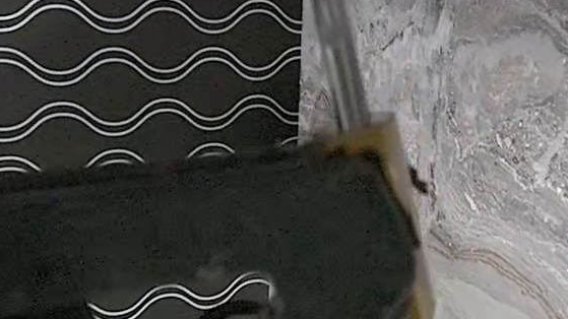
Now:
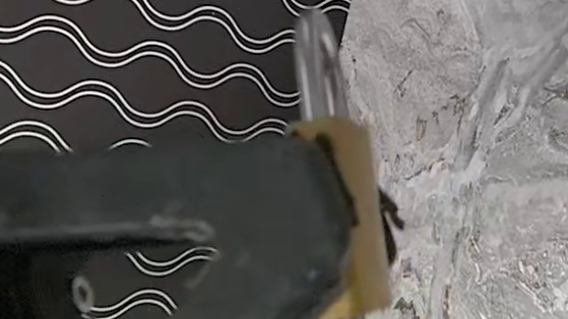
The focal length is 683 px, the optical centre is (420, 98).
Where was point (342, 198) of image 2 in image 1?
on the gripper
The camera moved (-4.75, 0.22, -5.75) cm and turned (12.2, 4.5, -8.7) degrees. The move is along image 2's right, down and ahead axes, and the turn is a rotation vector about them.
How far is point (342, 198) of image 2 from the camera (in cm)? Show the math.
Match in image 1: it moves with the camera, so can't triangulate
Depth ≈ 8.3 cm
